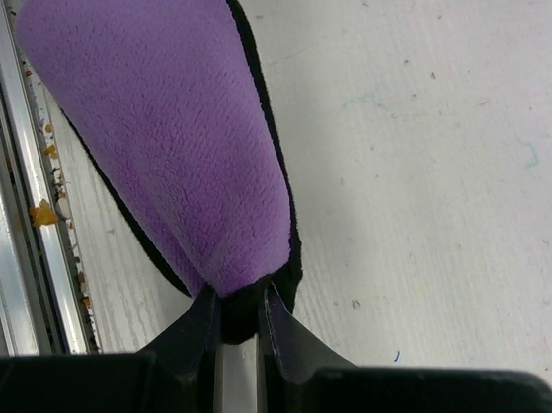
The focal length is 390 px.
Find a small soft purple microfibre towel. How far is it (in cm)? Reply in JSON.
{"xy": [149, 76], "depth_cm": 13.0}
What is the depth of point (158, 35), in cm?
13.3
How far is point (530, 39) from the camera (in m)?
0.204
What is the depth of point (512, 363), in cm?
18.4
